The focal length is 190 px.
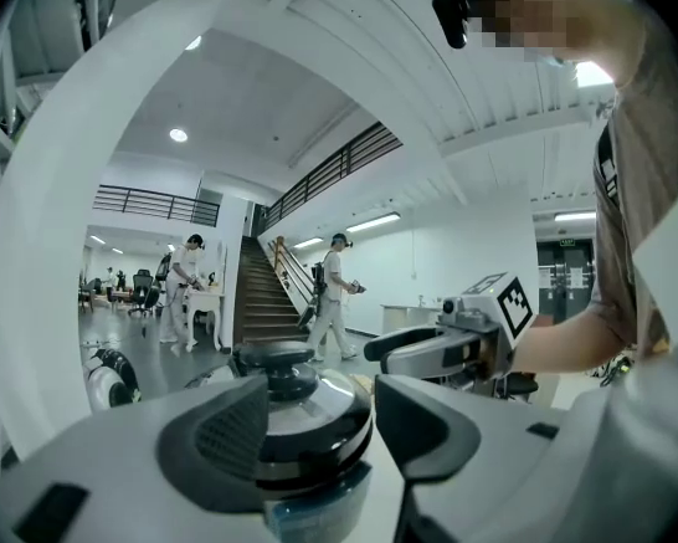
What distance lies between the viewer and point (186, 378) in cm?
122.6

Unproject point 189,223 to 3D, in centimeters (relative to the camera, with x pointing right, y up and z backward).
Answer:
(-465.2, 161.6, -476.9)

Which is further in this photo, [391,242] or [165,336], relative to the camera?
[391,242]

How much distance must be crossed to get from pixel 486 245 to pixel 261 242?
5856 mm

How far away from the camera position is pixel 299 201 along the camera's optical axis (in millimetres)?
4405

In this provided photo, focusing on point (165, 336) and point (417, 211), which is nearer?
point (165, 336)

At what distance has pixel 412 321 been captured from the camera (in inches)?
113.58

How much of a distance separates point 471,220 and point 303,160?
4.90 metres

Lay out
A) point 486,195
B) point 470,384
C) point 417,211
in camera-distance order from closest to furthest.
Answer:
point 470,384 → point 486,195 → point 417,211

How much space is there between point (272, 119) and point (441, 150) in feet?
14.87

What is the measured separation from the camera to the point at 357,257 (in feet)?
14.52

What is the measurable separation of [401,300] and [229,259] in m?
2.98

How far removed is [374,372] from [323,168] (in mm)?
4037

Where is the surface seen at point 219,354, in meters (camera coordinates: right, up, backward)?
(-1.486, -1.030, -1.916)

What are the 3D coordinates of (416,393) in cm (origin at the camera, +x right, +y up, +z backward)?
(3.3, -5.0, -6.6)

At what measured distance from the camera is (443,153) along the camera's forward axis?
181.8cm

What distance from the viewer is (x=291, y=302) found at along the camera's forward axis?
380.9 centimetres

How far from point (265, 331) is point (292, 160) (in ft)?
18.25

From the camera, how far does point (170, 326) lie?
6.349ft

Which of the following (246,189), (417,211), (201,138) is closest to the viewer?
(417,211)

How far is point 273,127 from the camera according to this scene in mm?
4353

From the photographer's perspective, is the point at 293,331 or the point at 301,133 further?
the point at 301,133

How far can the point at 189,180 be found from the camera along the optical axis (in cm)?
485.0
